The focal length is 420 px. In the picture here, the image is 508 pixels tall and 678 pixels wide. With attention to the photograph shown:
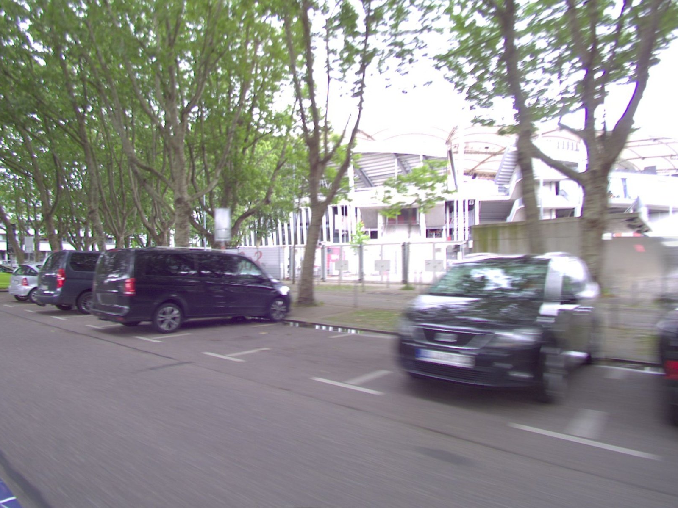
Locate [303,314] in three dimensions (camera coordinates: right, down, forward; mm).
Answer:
(-1077, 1772, 12723)

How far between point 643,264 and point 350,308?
75.6 feet

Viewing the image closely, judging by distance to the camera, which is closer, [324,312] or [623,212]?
[324,312]

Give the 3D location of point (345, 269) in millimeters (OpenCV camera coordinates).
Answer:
(398, 1044, 28651)

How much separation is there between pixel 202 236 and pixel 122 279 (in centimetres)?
2046

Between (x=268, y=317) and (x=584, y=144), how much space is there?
12.2 metres

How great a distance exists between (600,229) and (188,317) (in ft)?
44.3

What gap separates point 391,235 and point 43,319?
66.6m

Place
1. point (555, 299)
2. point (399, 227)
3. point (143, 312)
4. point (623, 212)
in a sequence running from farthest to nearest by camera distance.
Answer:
point (399, 227) > point (623, 212) > point (143, 312) > point (555, 299)

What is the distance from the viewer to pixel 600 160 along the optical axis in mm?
14881

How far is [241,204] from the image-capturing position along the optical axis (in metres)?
25.9

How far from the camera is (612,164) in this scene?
48.7ft

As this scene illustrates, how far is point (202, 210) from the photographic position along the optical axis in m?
27.9

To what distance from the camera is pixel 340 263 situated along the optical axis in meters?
28.8

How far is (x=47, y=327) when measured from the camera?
10.1 m

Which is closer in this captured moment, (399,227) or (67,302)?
(67,302)

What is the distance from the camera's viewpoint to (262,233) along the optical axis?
7706cm

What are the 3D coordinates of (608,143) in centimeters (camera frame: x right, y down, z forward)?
(981, -393, 1620)

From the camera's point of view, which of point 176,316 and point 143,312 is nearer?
point 143,312

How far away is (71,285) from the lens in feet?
39.2

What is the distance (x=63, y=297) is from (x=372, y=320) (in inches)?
352

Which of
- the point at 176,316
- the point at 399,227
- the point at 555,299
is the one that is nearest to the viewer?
the point at 555,299

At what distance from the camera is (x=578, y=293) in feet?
22.2
